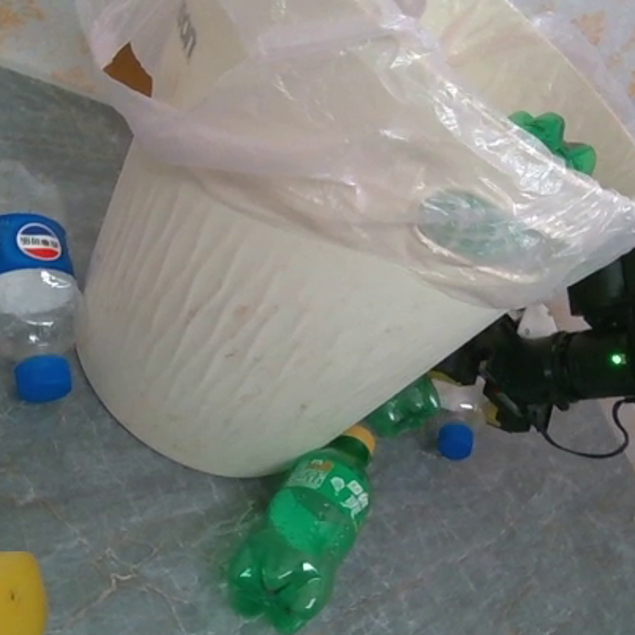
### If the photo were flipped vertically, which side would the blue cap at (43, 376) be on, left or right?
left

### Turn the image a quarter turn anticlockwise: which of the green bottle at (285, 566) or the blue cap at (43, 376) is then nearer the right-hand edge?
the green bottle

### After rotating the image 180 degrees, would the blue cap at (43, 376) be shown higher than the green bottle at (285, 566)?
no

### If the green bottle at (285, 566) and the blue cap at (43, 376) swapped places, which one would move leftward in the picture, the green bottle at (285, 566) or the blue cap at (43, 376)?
the green bottle

